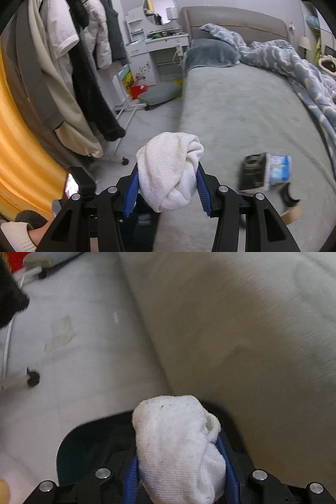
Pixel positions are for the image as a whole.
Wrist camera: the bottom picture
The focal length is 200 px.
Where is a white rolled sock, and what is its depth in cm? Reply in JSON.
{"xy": [180, 456], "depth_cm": 8.5}
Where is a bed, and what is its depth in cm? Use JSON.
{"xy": [263, 301], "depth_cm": 15.8}
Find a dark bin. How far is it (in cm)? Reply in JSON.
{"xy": [88, 450], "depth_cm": 23.5}
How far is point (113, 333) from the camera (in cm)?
60.8
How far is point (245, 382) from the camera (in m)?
0.190
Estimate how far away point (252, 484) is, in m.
0.070
